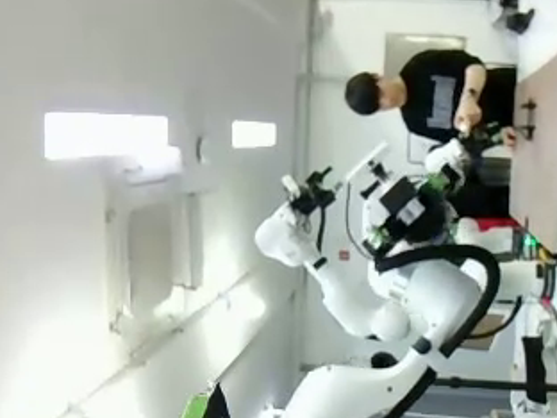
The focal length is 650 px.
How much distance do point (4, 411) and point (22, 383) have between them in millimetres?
133

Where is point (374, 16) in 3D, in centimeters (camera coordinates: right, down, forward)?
(80.7, -170.6, 553.7)

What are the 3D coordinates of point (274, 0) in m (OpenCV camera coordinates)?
(-0.070, -1.641, 4.971)

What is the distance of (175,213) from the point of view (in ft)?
11.210

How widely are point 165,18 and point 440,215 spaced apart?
8.816ft

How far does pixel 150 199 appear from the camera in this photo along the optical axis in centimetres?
316.0

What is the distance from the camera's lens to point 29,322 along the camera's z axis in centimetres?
221.1

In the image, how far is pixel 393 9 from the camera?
5.475 meters

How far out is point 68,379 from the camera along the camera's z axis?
2427mm

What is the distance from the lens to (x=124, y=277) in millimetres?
2870

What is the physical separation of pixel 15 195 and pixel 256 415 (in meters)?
3.063

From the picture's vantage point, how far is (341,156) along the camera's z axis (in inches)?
218.80

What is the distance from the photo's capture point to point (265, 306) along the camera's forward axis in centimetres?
479.7

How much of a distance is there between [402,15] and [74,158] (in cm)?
377.7

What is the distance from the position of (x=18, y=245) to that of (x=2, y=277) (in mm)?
143

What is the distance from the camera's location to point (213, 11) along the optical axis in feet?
12.627

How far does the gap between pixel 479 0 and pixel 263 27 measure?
6.301 ft

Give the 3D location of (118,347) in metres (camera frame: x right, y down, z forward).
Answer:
(-0.726, 0.604, 2.805)
